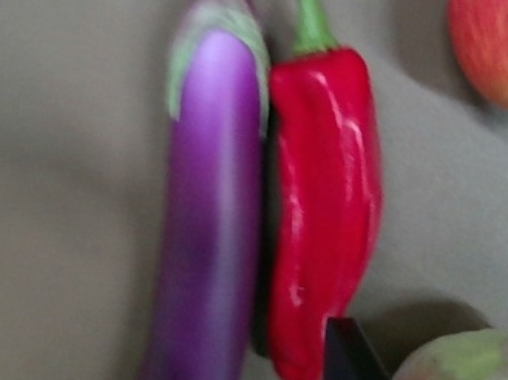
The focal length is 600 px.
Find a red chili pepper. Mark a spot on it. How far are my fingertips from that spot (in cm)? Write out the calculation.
Where the fingertips would meet: at (149, 351), depth ~ 16.4 cm
Red chili pepper: at (321, 88), depth ~ 20.8 cm
Ahead = object depth - fingertip depth = 20.8 - 16.4 = 4.4 cm
Right of the fingertips ~ 5.7 cm
Down from the fingertips ~ -7.5 cm
Straight-line distance = sqrt(ahead**2 + right**2 + down**2) = sqrt(4.4**2 + 5.7**2 + (-7.5)**2) = 10.4 cm
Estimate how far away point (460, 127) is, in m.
0.246
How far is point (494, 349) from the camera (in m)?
0.201
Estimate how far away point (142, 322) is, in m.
0.260
